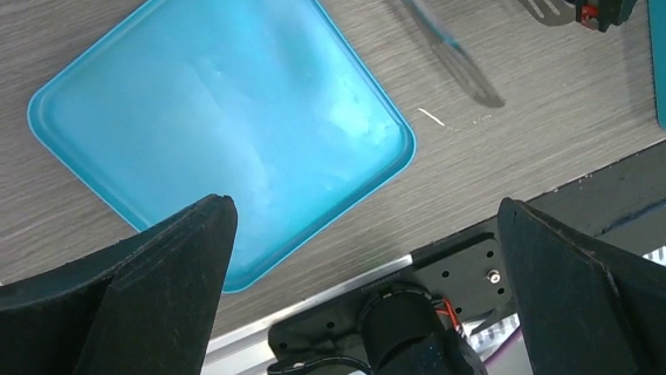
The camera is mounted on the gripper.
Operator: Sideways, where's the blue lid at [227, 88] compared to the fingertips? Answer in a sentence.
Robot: The off-center distance of the blue lid at [227, 88] from the gripper centerline is 9.1 centimetres left.
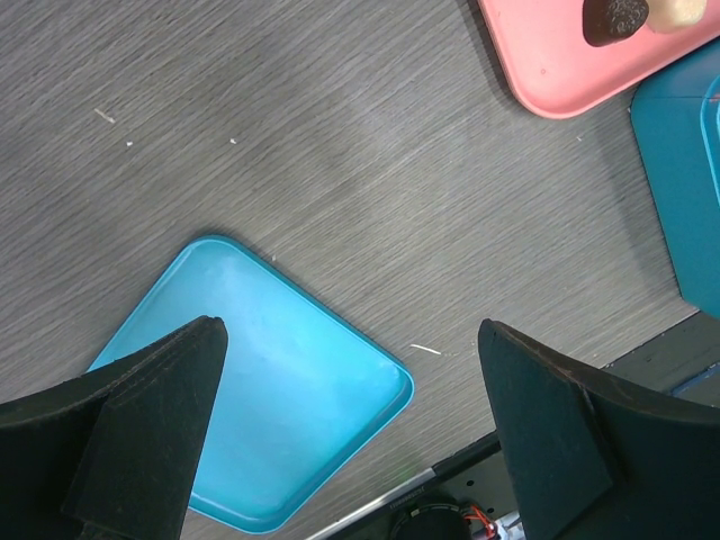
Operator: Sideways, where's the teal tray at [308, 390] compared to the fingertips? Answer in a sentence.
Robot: The off-center distance of the teal tray at [308, 390] from the gripper centerline is 3.3 centimetres left.
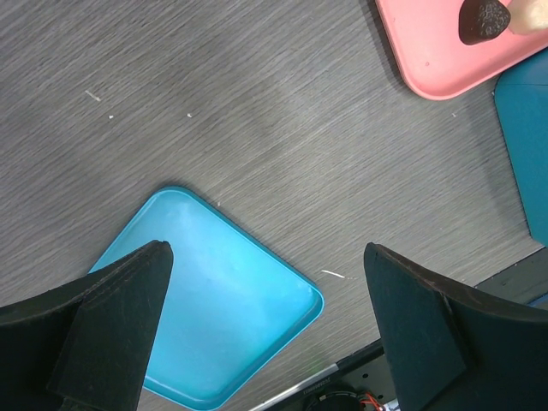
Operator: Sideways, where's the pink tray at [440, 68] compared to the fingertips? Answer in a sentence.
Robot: The off-center distance of the pink tray at [440, 68] from the gripper centerline is 13.0 centimetres right.
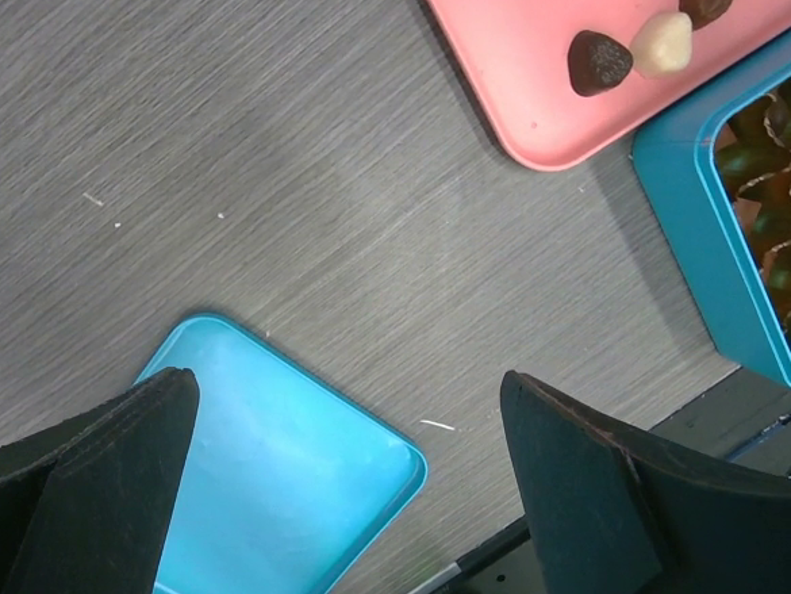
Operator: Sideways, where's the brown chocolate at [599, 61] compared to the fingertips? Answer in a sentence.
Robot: The off-center distance of the brown chocolate at [599, 61] from the gripper centerline is 13.1 centimetres right.
